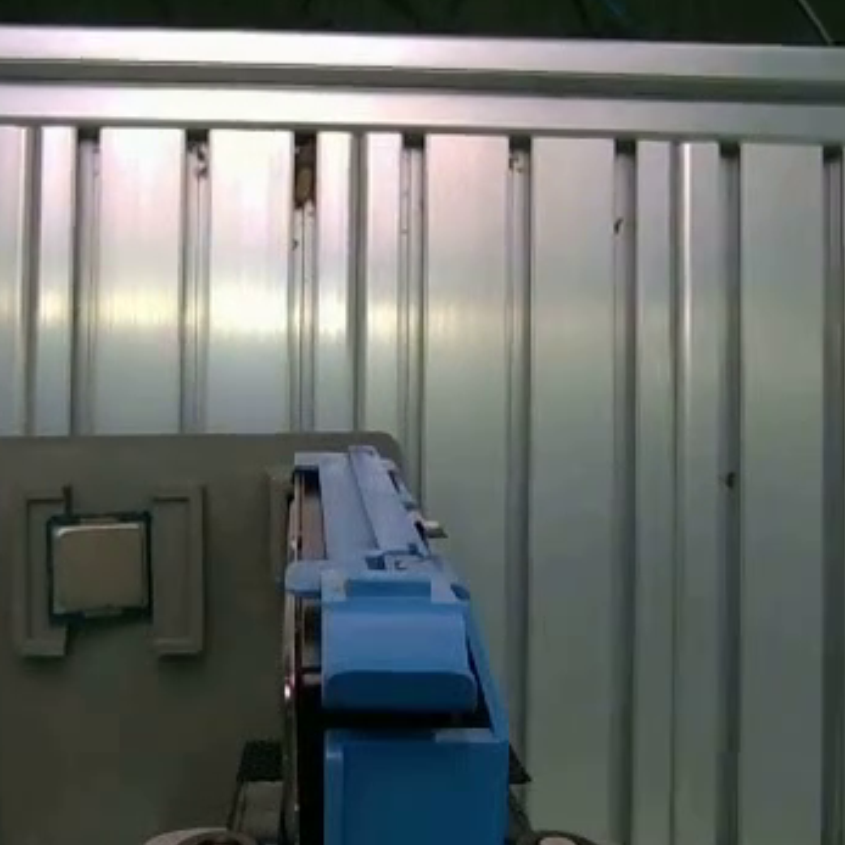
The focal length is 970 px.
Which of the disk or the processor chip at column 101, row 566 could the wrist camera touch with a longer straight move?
The processor chip.
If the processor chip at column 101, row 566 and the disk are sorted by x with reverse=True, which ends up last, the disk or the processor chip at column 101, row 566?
The processor chip.
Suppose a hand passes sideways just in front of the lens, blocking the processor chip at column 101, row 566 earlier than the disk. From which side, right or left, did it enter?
Left.
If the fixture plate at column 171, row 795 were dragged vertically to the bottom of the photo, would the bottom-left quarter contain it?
Yes.
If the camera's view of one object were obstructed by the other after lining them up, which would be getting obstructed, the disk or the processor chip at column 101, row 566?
The processor chip.
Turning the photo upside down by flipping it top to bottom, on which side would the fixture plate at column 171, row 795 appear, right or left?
Left.
